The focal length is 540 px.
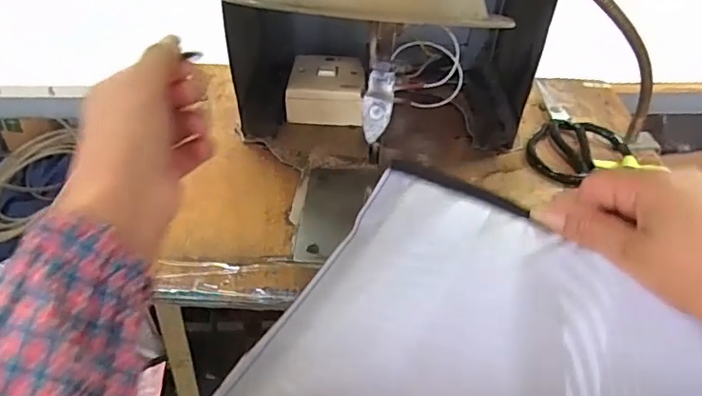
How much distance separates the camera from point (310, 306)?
1.039 feet

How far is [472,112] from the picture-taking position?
64.2 centimetres

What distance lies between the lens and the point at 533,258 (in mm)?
304

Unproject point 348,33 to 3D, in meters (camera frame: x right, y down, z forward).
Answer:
(-0.003, -0.205, 0.678)

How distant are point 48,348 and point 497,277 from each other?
22.7 cm

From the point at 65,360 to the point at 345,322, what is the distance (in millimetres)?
140

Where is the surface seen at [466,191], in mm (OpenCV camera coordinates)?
(70, -4, 327)

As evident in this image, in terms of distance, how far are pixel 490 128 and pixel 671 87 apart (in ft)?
1.42

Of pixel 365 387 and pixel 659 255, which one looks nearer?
pixel 659 255

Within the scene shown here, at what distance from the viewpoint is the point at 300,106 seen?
610 mm

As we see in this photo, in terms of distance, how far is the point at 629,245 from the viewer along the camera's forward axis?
0.935ft

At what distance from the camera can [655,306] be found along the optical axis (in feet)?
0.95

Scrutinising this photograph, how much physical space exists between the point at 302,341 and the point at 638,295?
187 mm

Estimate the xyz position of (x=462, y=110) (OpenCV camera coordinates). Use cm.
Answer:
(13.3, -10.4, 64.6)

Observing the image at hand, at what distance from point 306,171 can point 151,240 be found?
26.8 cm

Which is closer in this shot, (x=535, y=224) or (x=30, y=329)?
(x=30, y=329)

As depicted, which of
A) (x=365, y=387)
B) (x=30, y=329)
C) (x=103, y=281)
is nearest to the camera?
(x=30, y=329)

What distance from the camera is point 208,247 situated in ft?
1.55

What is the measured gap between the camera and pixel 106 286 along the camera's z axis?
0.27 metres

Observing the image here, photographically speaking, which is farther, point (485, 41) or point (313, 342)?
point (485, 41)

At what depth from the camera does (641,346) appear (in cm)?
28.3

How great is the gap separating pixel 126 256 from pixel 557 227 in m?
0.24

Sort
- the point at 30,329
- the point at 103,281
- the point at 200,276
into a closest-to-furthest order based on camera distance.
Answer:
the point at 30,329
the point at 103,281
the point at 200,276
